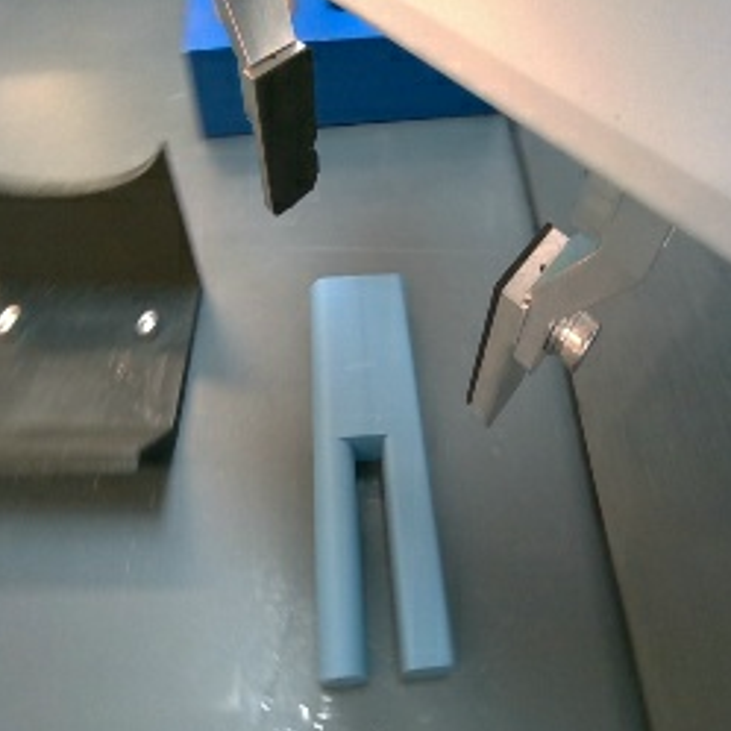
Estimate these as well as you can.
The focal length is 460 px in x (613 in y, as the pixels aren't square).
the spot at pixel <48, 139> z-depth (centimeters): 33.0
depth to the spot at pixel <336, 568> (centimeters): 18.7
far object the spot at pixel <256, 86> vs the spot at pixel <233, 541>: spot at pixel <233, 541>
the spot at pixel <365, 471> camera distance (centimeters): 22.6
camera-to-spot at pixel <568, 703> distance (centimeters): 18.6
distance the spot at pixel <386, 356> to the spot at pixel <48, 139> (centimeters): 28.9
